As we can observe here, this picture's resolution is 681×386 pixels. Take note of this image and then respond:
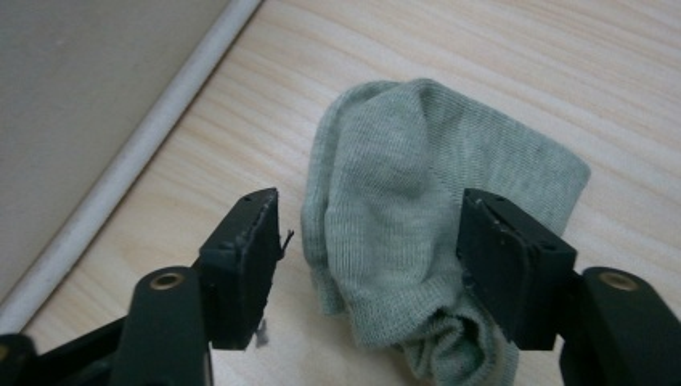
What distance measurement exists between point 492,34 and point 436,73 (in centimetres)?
3.1

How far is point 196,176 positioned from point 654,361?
13.7cm

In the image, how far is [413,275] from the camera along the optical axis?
0.270ft

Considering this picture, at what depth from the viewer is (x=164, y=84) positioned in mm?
132

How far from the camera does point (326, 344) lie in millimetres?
118

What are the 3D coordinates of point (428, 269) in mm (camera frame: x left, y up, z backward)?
(-21, -18, -84)

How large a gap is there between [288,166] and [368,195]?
0.055 m

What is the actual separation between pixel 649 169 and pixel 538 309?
0.104m

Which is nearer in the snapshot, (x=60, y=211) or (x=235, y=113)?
(x=60, y=211)

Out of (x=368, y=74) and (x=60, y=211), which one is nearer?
(x=60, y=211)

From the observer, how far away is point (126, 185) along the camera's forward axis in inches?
5.22

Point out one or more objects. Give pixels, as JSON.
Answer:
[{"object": "crumpled grey-green sock", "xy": [418, 200]}]

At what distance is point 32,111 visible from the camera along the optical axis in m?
0.095

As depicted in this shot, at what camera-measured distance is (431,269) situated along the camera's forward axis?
84 millimetres

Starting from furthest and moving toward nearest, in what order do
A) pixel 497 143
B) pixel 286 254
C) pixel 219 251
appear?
1. pixel 286 254
2. pixel 497 143
3. pixel 219 251

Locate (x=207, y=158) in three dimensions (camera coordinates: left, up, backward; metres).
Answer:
(0.052, 0.014, -0.139)

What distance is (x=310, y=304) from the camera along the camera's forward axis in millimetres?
122

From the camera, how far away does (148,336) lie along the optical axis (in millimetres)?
50
